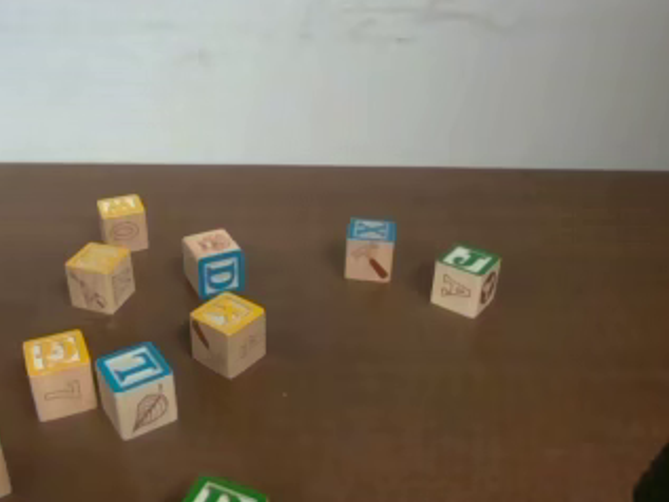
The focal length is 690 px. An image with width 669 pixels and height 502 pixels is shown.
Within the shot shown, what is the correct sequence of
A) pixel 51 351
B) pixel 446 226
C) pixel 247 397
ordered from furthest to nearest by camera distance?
pixel 446 226 → pixel 247 397 → pixel 51 351

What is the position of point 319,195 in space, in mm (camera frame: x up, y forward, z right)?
(47, 576, -14)

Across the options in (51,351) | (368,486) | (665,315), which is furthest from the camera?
(665,315)

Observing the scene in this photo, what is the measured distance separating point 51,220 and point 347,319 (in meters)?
0.26

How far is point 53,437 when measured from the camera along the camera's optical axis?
0.33 metres

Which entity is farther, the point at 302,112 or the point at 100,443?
the point at 302,112

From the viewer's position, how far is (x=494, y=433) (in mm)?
347

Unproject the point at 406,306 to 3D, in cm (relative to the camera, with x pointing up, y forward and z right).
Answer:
(-3.5, 44.0, 4.4)

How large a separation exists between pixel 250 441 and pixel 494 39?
0.41 m

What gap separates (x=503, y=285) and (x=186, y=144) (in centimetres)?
31.2

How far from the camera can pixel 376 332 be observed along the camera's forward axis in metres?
0.41

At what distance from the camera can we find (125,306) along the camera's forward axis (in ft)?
1.39

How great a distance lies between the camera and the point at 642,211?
57.3cm

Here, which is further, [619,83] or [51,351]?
[619,83]

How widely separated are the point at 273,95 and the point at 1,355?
325mm

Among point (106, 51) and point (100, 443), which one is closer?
point (100, 443)

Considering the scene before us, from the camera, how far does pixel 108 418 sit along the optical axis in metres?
0.34

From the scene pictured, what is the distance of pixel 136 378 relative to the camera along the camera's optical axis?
1.053 feet

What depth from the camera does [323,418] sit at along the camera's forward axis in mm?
348

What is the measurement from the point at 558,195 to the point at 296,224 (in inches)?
8.86

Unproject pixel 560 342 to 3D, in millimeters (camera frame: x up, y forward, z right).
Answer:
(-53, 415, 130)

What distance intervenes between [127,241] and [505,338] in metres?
0.26

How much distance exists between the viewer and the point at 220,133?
24.12 inches
